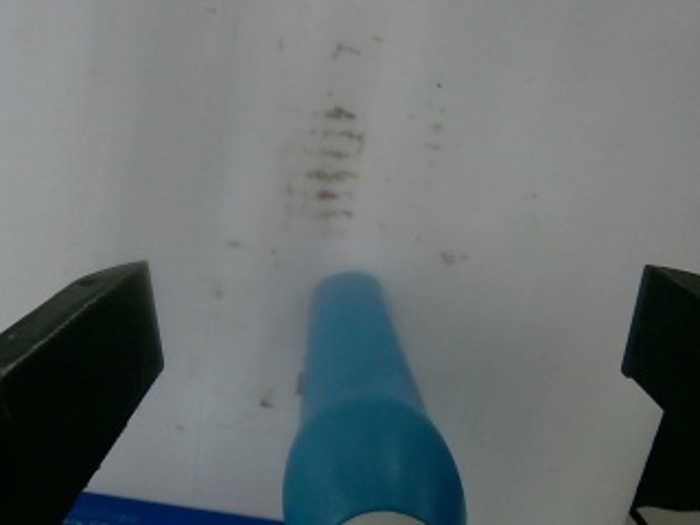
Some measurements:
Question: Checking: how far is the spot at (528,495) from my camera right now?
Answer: 31.9 centimetres

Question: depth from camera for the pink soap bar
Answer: I can't answer that: there isn't a pink soap bar in the photo.

